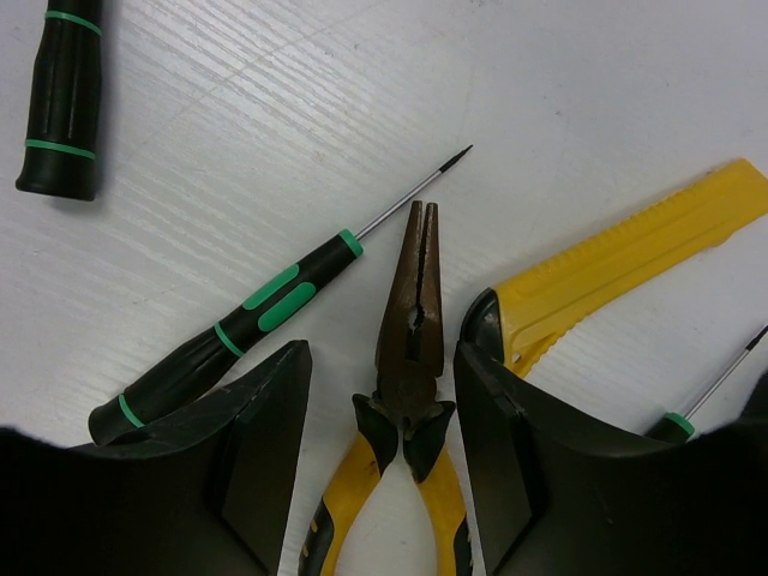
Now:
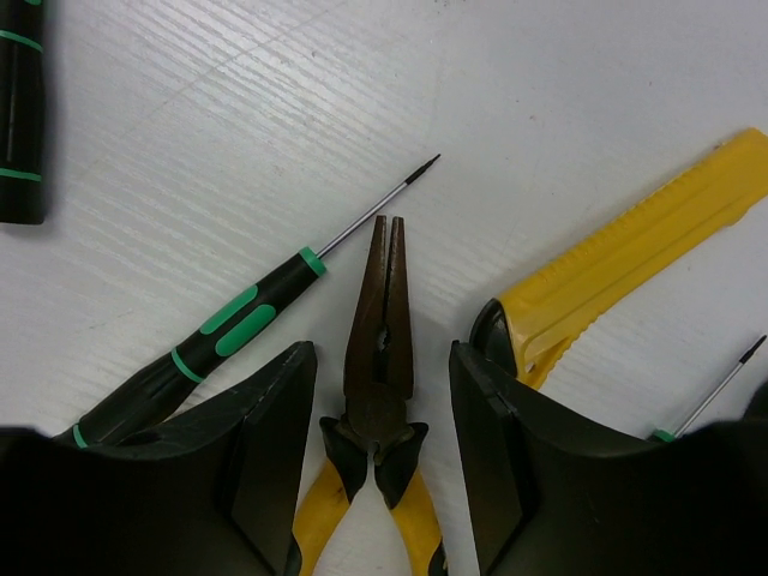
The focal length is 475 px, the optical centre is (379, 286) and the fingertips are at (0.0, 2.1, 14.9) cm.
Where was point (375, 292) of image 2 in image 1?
[409, 273]
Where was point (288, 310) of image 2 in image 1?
[327, 288]
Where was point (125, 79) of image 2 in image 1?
[176, 65]
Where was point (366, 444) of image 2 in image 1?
[397, 420]
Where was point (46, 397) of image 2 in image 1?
[89, 370]
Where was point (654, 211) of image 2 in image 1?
[647, 224]
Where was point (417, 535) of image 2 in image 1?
[443, 509]
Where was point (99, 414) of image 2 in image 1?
[142, 386]
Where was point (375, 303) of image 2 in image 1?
[409, 284]
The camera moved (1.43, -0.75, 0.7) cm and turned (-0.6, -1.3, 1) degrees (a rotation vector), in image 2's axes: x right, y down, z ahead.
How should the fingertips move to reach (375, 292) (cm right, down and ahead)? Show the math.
In image 1: (409, 273)
Lens distortion: small
Corrected for the turn = (409, 273) rotated by (0.6, 1.3, -1) degrees = (420, 267)
Parallax in x = 420 − 375 = 45 px
Pixels from centre = 420 − 379 = 41 px
Depth = (focal length × move right − pixels from centre × move ahead) / parallax = (475 × 1.43 − 41 × 0.7) / 45 = (679.25 − 28.7) / 45 = 650.55 / 45 = 14.5 cm
Right of the camera = (x − centre x) × depth / focal length = (375 − 379) × 14.5 / 475 = -0.1 cm
Down from the camera = (y − centre y) × depth / focal length = (292 − 286) × 14.5 / 475 = 0.2 cm
Offset = (right, down, depth) − fingertips = (-0.1, 0.2, 14.5) − (0.0, 2.1, 14.9) = (-0.1, -1.9, -0.4) cm
Between the fingers? maybe
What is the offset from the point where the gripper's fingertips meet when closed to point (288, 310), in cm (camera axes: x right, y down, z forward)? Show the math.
In image 1: (327, 288)
Lens distortion: small
Corrected for the turn = (327, 288) rotated by (0.6, 1.3, -1) degrees = (338, 284)
Parallax in x = 338 − 288 = 50 px
Pixels from centre = 338 − 379 = -41 px
Depth = (focal length × move right − pixels from centre × move ahead) / parallax = (475 × 1.43 − (-41) × 0.7) / 50 = (679.25 − (-28.7)) / 50 = 707.95 / 50 = 14.2 cm
Right of the camera = (x − centre x) × depth / focal length = (288 − 379) × 14.2 / 475 = -2.7 cm
Down from the camera = (y − centre y) × depth / focal length = (310 − 286) × 14.2 / 475 = 0.7 cm
Offset = (right, down, depth) − fingertips = (-2.7, 0.7, 14.2) − (0.0, 2.1, 14.9) = (-2.7, -1.4, -0.7) cm
Between the fingers? maybe
